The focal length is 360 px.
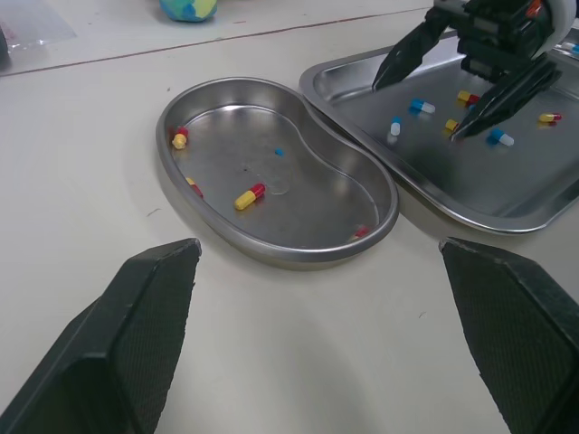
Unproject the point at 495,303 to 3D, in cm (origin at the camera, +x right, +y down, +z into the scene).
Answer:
(4.3, 1.8, 7.6)

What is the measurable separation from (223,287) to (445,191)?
166mm

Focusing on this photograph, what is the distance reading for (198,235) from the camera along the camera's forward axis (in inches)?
7.79

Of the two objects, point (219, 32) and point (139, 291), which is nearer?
point (139, 291)

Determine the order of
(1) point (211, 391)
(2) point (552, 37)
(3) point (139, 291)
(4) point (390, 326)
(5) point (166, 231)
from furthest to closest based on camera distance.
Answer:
(2) point (552, 37)
(5) point (166, 231)
(4) point (390, 326)
(1) point (211, 391)
(3) point (139, 291)

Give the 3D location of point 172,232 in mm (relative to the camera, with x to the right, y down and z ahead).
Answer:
(-67, 7, 198)

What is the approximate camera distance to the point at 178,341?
0.09m

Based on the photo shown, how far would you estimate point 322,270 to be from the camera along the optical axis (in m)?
0.19

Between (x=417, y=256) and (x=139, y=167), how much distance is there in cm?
18.1

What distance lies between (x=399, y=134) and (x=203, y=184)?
164mm

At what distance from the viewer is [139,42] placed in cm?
34.2

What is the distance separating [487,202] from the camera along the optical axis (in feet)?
0.79

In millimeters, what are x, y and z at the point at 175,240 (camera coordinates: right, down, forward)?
(-64, 11, 195)

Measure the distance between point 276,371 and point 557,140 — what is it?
31.3 cm

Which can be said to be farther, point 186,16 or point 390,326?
point 186,16

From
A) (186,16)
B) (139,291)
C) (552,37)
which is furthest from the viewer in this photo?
(186,16)

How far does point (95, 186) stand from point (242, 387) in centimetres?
15.0

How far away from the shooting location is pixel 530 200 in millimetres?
242

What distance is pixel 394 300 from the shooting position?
18.3 cm

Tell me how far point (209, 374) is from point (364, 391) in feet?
0.22

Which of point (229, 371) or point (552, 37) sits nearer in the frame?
point (229, 371)

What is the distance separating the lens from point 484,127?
233 millimetres

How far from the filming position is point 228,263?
187 mm
